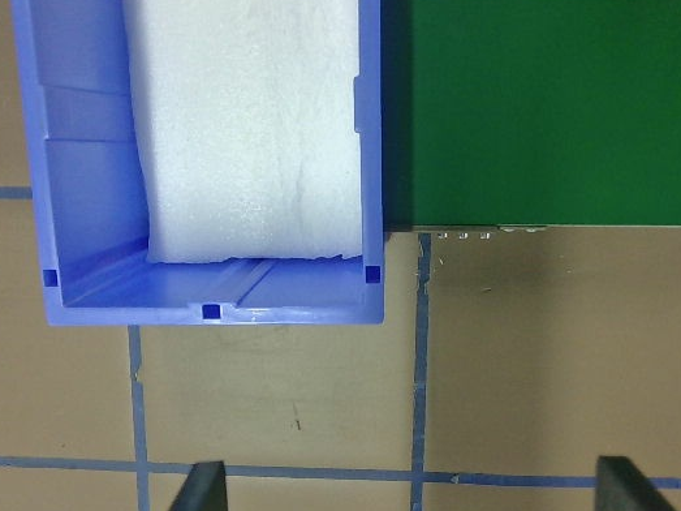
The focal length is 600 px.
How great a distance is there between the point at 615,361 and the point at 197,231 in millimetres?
348

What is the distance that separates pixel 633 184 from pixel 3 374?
52.4 cm

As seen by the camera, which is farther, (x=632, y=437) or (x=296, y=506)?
(x=296, y=506)

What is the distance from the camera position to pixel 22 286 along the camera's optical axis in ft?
1.679

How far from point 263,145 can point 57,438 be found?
32.3 cm

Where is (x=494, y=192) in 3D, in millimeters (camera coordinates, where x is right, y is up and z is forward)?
(101, 42, 394)

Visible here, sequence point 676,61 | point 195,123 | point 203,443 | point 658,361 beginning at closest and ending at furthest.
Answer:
point 676,61 → point 195,123 → point 658,361 → point 203,443

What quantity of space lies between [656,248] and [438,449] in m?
0.241

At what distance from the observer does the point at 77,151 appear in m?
0.380

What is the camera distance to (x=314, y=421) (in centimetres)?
51.4

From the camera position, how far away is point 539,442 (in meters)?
0.503

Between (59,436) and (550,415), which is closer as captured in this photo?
(550,415)

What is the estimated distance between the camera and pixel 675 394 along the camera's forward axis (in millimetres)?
486

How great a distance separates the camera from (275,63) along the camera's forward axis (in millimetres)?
428

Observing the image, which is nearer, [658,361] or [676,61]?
[676,61]

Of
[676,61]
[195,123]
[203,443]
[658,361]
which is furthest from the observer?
[203,443]

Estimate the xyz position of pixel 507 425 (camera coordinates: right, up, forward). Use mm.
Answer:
(140, -143, 502)

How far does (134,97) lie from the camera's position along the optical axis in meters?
0.440

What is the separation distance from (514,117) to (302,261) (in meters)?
0.181

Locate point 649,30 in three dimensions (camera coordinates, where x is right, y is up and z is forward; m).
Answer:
(0.193, 0.141, 0.372)

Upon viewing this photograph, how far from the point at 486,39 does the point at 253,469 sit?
0.393 metres

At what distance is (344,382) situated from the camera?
50.6cm

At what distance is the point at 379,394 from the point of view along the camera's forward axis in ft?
1.658
